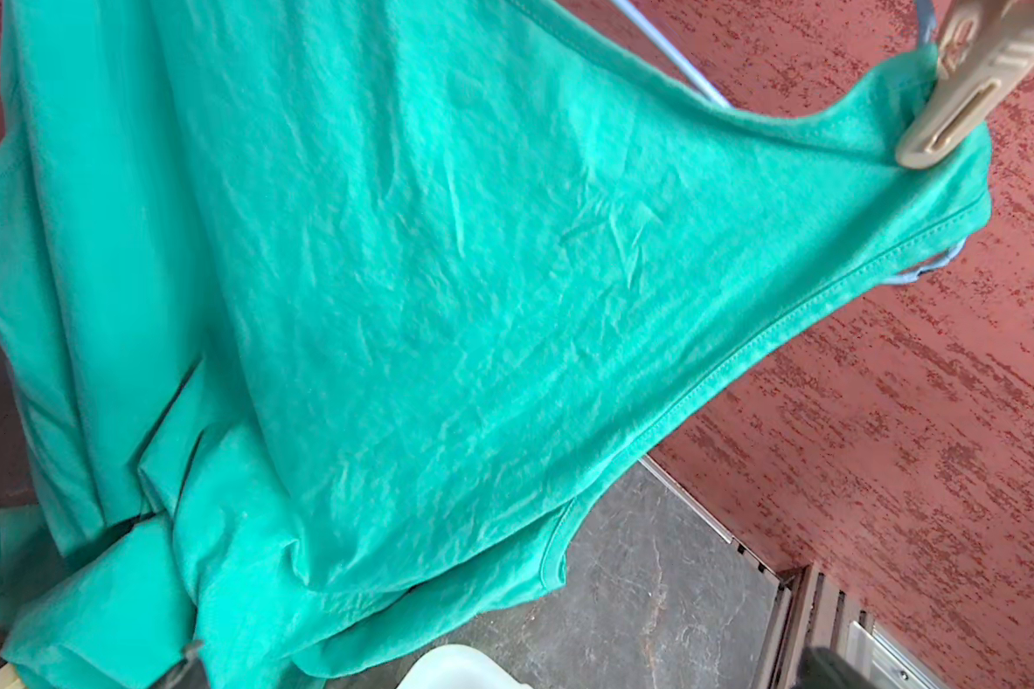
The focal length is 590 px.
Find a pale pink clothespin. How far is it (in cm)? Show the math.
Pixel: (980, 74)
Edge pixels: (935, 31), (1029, 73)
Apparent size = √((1029 − 935)² + (73 − 31)²) = 103 px
Physical size ≈ 2.8 cm
Depth = focal length × physical size / apparent size = 590 × 2.8 / 103 = 16.0 cm
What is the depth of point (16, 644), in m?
0.304
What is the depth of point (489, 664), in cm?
37.2
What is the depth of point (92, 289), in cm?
26.4
